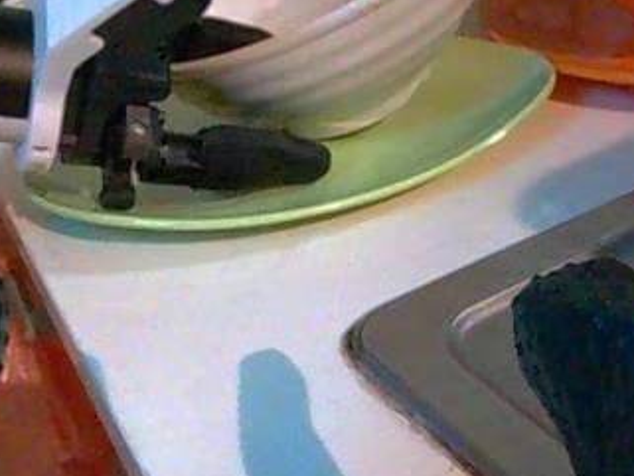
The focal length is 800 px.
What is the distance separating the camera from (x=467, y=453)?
0.19 m

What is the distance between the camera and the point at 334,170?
0.999 feet

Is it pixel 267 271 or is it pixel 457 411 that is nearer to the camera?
pixel 457 411

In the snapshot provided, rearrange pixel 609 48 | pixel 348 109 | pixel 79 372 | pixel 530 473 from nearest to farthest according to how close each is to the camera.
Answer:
pixel 530 473 → pixel 79 372 → pixel 348 109 → pixel 609 48

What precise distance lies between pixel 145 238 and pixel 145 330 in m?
0.06

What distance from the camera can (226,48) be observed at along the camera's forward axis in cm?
28.0

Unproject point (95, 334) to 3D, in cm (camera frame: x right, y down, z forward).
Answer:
(-7.4, 3.2, 25.5)

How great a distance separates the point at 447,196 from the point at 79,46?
140mm

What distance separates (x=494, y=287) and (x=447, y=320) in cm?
2.0

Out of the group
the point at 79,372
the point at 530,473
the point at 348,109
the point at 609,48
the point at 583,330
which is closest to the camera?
the point at 583,330

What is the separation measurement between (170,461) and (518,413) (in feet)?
0.29

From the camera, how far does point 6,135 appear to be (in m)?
0.26

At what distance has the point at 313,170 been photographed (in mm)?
292

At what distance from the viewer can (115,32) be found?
0.733 ft

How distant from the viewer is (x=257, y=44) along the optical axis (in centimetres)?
27.0

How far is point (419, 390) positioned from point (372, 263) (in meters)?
0.07

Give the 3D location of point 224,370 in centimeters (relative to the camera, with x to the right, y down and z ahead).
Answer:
(-2.8, 3.9, 23.1)

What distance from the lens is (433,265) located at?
0.26m

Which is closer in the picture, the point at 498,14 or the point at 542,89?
the point at 542,89

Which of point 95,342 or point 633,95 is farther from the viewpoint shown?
point 633,95

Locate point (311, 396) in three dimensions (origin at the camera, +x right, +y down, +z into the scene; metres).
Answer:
(-0.003, 0.043, 0.216)

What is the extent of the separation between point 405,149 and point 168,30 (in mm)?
118

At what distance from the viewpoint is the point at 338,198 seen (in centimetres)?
27.8
